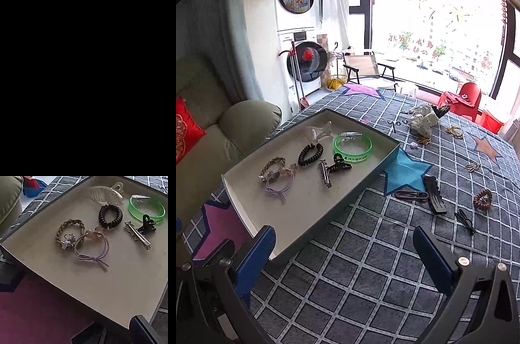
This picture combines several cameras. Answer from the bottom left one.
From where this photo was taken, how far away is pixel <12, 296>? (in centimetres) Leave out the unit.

21.0

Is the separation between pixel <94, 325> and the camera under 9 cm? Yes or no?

No.

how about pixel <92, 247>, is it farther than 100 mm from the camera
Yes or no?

Yes.

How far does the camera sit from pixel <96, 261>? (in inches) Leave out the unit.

9.8

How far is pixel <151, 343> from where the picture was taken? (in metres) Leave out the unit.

0.083

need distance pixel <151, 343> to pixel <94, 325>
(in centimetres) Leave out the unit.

11.9

